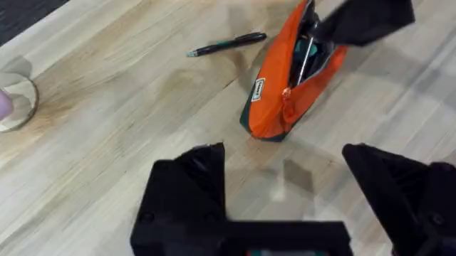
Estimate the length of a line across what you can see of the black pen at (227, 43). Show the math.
Physical span ≈ 14.4 cm
Edge pixels: (187, 54), (266, 34)
Span in the image = √((266 - 187)² + (54 - 34)²) = 81 px
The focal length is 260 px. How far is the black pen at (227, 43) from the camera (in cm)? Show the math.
Depth = focal length · physical span / span in the image = 260 · 14.4 / 81 = 46.2 cm
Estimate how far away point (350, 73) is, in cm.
46.1
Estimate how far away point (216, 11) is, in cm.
48.0
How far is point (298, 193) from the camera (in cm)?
40.2
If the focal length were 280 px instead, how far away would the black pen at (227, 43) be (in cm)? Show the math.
Depth = focal length · physical span / span in the image = 280 · 14.4 / 81 = 49.8 cm
